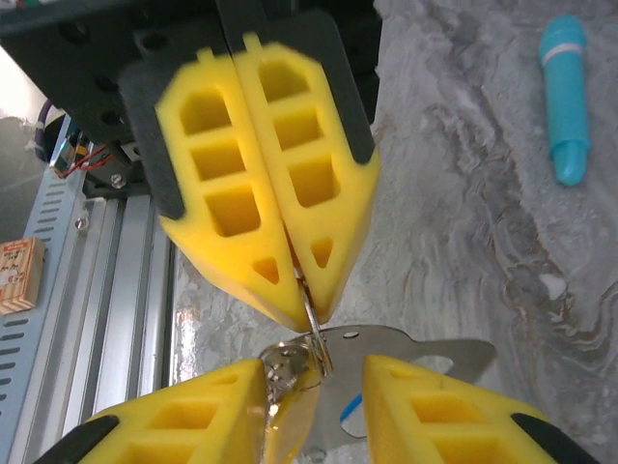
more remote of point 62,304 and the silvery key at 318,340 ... point 62,304
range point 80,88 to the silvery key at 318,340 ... 0.09 m
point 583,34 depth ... 0.41 m
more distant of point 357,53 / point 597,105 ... point 597,105
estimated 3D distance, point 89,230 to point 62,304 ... 0.07 m
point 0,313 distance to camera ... 0.29 m
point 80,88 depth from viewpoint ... 0.10 m
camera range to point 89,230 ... 0.33 m
